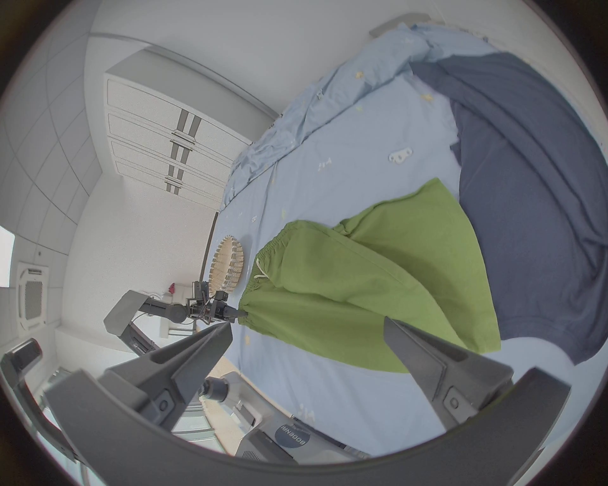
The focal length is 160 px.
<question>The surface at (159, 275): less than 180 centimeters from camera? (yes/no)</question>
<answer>no</answer>
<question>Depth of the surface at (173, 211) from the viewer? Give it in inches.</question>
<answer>Around 88.0 inches.</answer>
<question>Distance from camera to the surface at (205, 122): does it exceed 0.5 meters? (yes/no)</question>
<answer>yes</answer>
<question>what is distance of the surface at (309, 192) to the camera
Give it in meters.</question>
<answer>About 0.464 meters.</answer>
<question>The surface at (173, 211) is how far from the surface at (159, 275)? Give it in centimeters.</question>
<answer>They're about 119.6 centimeters apart.</answer>
